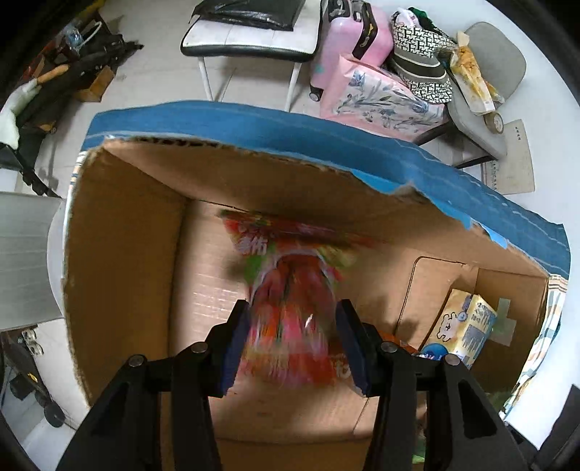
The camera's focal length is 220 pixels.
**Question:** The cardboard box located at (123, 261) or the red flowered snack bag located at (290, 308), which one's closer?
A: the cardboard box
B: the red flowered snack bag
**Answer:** A

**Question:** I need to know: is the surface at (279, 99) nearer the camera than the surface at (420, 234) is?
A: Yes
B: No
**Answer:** B

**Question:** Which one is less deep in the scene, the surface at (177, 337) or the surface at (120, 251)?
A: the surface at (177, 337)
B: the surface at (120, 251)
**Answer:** B

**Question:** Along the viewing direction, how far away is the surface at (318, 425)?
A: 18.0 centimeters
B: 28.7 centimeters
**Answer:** A

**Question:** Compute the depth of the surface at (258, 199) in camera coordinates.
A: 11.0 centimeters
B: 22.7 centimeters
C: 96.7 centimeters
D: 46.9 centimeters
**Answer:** A

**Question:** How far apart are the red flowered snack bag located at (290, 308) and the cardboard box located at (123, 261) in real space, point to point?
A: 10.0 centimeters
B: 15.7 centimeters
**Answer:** A

